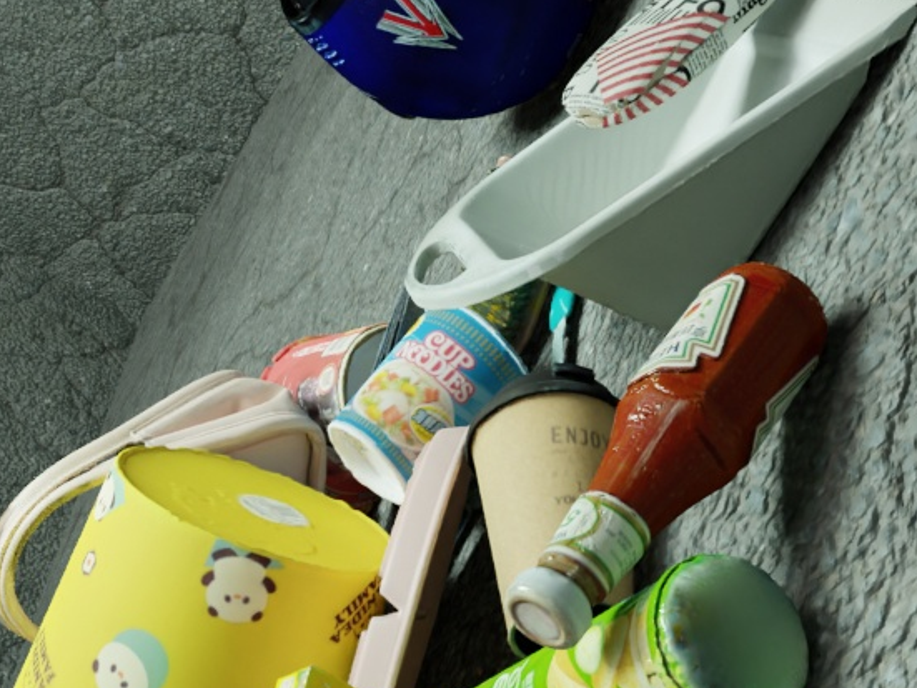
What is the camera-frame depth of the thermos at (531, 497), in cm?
77.5
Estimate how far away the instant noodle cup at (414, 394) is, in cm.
97.8
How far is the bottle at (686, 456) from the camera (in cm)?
64.4
